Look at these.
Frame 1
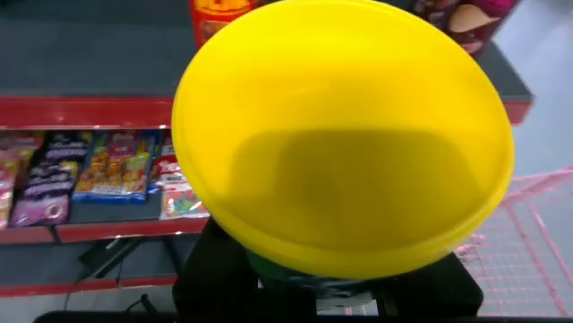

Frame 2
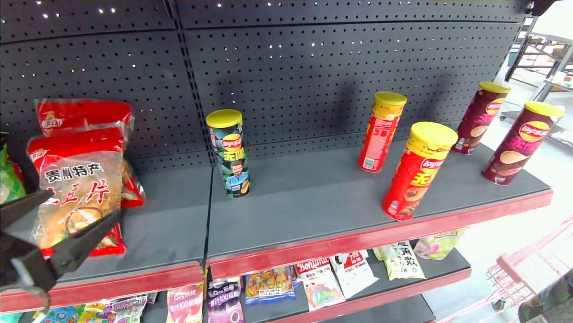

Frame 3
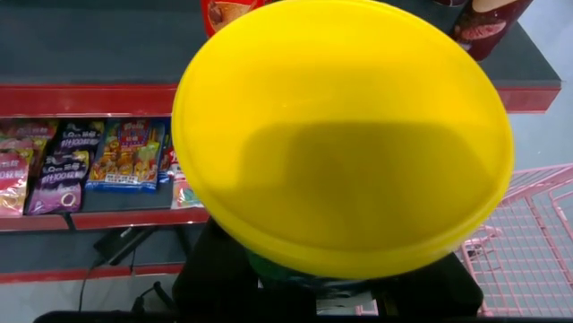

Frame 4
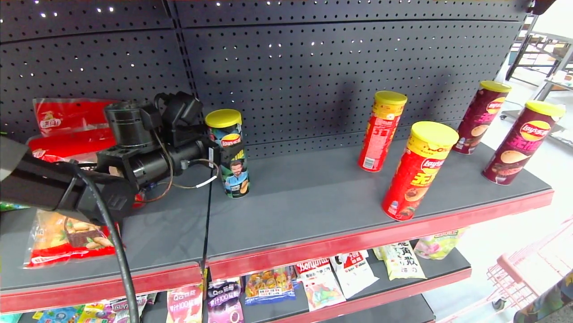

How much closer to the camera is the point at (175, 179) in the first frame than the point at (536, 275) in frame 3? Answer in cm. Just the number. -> 47
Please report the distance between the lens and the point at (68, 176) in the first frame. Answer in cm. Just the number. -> 72
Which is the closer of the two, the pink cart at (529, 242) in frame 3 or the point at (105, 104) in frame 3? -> point at (105, 104) in frame 3
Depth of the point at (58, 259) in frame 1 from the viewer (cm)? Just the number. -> 99
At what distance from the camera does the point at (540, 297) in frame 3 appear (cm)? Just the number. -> 114
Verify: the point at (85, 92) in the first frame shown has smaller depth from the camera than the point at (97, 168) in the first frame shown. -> yep
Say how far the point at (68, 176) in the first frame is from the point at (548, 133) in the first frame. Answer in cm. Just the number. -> 240
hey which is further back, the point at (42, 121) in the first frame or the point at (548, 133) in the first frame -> point at (548, 133) in the first frame
